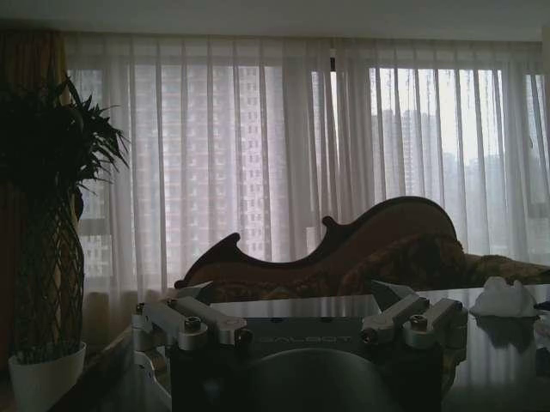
<question>Tell me the distance from the viewpoint to the spot at [506, 195]. Spell it out.</question>
<answer>two hundred seventy-four centimetres</answer>
<question>Distance of the spot at [22, 55] from the lens? Spell it out.</question>
<answer>two hundred twenty-three centimetres</answer>
<question>depth of the spot at [540, 117]
Spell it out.</question>
<answer>two hundred seventy-seven centimetres</answer>
<question>Is the spot at [327, 212] less than 500 centimetres out from the lens? Write 1 for yes and 0 for no.</question>
<answer>1</answer>
<question>Depth reading at the spot at [119, 300]? Spell it out.</question>
<answer>two hundred forty-two centimetres</answer>
